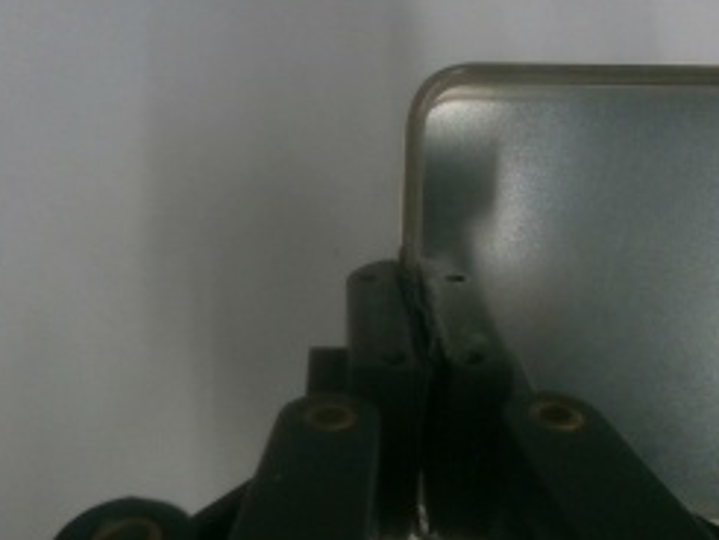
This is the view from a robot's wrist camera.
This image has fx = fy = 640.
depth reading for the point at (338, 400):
7.2 cm
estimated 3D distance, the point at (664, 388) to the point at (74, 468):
11.3 cm
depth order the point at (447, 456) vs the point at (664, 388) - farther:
The point at (664, 388)
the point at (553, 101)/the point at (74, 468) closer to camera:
The point at (553, 101)
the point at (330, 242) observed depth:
16.9 cm
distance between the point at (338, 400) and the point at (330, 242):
10.0 cm
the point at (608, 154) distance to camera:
10.0 cm
